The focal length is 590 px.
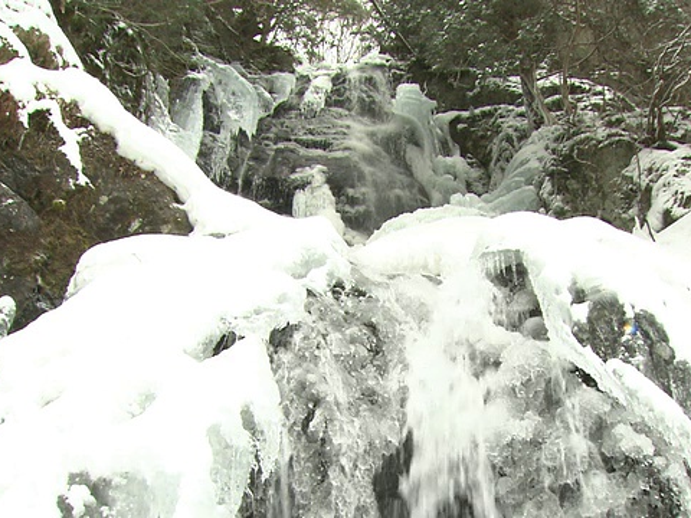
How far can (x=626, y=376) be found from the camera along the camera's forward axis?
2.95m

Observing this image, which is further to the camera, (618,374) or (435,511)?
(435,511)

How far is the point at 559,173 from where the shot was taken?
7814 mm

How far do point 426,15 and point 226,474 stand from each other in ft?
26.1

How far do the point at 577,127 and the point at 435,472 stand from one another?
595 centimetres

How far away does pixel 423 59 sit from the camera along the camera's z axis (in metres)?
11.3

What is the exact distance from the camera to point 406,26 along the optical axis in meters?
11.1

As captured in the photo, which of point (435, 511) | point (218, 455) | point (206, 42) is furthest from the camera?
point (206, 42)

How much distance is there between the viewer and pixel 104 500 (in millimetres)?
2266

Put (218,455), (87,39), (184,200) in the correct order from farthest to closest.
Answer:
(87,39) > (184,200) > (218,455)

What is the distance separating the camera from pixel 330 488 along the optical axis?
329cm

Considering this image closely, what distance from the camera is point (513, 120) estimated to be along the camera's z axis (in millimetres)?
9907

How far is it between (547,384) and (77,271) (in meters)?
2.87

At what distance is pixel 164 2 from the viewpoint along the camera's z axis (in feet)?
22.8

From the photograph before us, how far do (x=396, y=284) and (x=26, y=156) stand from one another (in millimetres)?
2561

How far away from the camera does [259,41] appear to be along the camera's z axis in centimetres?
1131

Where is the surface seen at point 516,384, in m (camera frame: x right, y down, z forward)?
(1.04, 0.77, 3.56)

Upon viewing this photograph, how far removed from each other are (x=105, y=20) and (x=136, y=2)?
504 millimetres

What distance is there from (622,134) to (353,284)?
522cm

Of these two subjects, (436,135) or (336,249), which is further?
(436,135)

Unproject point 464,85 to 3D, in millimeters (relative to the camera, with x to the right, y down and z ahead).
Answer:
(2211, -3218, 10861)

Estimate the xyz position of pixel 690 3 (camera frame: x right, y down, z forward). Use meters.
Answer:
(3.57, -2.65, 5.95)

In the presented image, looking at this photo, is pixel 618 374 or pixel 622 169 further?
pixel 622 169
